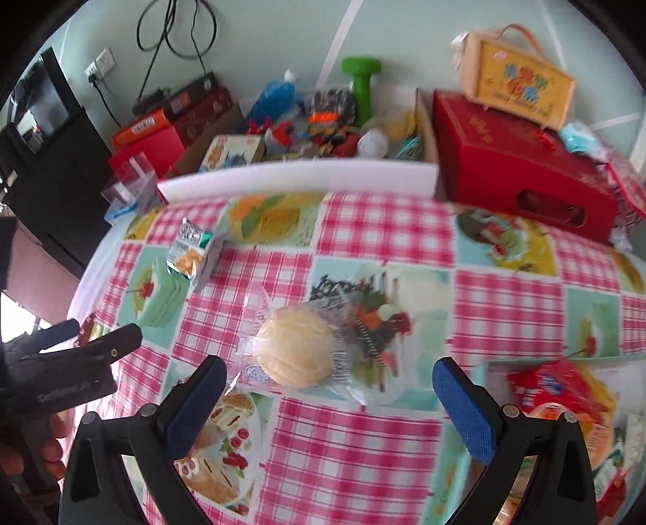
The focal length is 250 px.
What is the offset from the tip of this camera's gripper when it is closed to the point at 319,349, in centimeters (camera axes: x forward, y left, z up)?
(2.5, 0.6, -0.5)

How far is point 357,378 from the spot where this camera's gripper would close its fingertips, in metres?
0.062

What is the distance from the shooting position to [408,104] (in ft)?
1.263

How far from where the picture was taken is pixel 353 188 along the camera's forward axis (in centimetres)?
26.1

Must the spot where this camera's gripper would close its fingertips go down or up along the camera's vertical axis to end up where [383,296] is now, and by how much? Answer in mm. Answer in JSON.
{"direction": "up", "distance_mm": 27}

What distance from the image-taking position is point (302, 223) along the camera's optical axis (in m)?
0.237

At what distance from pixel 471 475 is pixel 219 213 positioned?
13.70 inches

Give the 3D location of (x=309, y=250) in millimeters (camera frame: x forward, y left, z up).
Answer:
(224, 16, 31)

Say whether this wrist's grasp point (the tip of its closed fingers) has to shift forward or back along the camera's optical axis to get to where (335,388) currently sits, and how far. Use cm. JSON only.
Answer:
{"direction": "forward", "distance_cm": 4.6}

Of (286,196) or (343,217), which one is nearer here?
(343,217)

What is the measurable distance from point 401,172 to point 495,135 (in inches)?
7.13

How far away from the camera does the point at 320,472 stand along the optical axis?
0.145 meters

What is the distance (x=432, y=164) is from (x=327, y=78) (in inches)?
13.42

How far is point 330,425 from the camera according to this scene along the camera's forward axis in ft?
0.532

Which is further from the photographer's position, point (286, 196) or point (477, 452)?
point (286, 196)

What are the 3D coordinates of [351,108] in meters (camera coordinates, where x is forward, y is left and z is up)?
(0.380, -0.044, 0.329)

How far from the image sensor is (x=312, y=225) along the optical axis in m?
0.234

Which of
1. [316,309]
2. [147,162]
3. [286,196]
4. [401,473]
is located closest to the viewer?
[401,473]

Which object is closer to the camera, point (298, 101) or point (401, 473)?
point (401, 473)

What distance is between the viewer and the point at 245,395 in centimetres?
18.0

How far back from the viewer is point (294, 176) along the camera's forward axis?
26.4 cm

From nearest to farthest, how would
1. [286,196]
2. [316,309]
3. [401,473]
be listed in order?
[401,473], [316,309], [286,196]

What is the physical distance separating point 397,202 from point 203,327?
22.5cm

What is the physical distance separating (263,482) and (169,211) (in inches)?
13.64

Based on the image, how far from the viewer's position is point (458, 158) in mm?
254

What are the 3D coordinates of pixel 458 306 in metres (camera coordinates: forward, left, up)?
(0.182, -0.107, -0.018)

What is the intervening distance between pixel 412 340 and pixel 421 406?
0.052 meters
